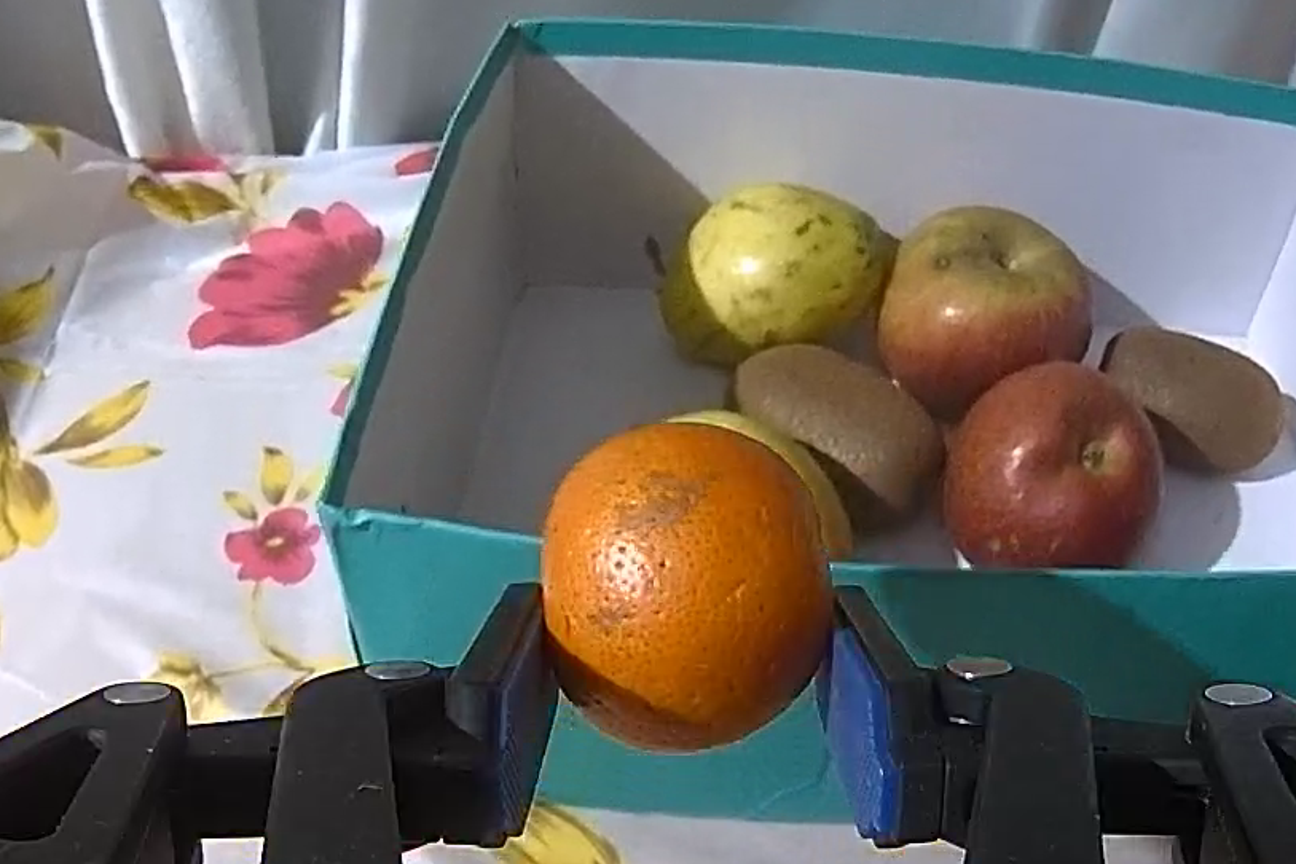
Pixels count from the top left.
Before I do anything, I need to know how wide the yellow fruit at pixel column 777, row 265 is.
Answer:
5.1 cm
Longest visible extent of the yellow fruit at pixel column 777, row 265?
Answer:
7.5 cm
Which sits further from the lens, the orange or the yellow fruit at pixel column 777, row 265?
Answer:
the yellow fruit
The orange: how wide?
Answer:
3.1 cm
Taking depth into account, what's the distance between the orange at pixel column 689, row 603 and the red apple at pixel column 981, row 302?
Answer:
24.9 cm
